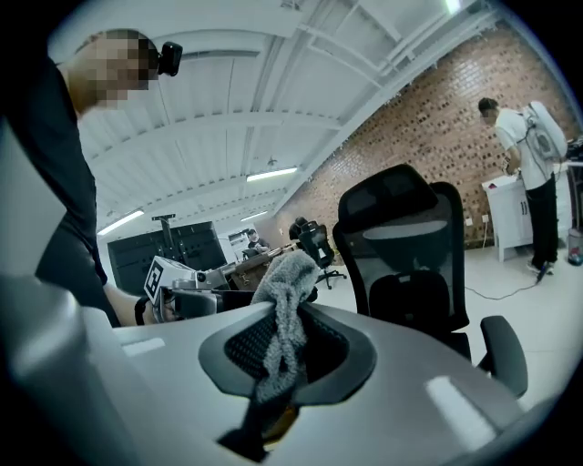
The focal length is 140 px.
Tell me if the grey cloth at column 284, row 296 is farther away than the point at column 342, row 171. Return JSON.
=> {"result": false}
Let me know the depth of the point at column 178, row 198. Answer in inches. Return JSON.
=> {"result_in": 95.5}
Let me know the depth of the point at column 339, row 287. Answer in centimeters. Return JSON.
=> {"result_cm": 217.4}
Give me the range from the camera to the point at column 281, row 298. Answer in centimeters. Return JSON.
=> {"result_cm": 9.0}
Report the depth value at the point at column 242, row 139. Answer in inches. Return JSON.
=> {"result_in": 76.9}
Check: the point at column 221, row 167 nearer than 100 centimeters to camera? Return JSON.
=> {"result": false}
